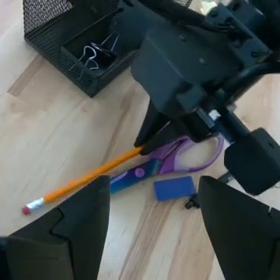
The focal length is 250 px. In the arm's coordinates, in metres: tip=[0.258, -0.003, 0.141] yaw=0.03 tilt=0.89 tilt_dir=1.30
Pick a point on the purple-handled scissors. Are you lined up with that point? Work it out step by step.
Purple-handled scissors: at (181, 154)
Where the gripper would land if lowered straight down: (90, 232)
Gap right in the picture ≈ 0.097 m
Gap up in the picture ≈ 0.090 m
Picture right, in the arm's axes = (cos(yaw), sin(yaw)) = (cos(0.03), sin(0.03)) = (1.000, 0.030)
Picture up, in the arm's axes = (-sin(yaw), cos(yaw)) = (-0.030, 1.000)
Move = gap right × picture right + gap up × picture up = 0.097 × (1.000, 0.030) + 0.090 × (-0.030, 1.000) = (0.094, 0.093) m
Goal = tip + move = (0.258, -0.003) + (0.094, 0.093) = (0.352, 0.090) m
Distance to move = √(0.094² + 0.093²) = 0.132 m
Lined up (within 0.02 m)? 0.132 ≥ 0.02, so no
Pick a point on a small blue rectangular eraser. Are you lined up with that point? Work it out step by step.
Small blue rectangular eraser: at (173, 188)
Where the gripper would land if lowered straight down: (90, 232)
Gap right in the picture ≈ 0.082 m
Gap up in the picture ≈ 0.048 m
Picture right, in the arm's axes = (cos(yaw), sin(yaw)) = (cos(0.03), sin(0.03)) = (1.000, 0.030)
Picture up, in the arm's axes = (-sin(yaw), cos(yaw)) = (-0.030, 1.000)
Move = gap right × picture right + gap up × picture up = 0.082 × (1.000, 0.030) + 0.048 × (-0.030, 1.000) = (0.081, 0.050) m
Goal = tip + move = (0.258, -0.003) + (0.081, 0.050) = (0.339, 0.047) m
Distance to move = √(0.081² + 0.050²) = 0.095 m
Lined up (within 0.02 m)? 0.095 ≥ 0.02, so no
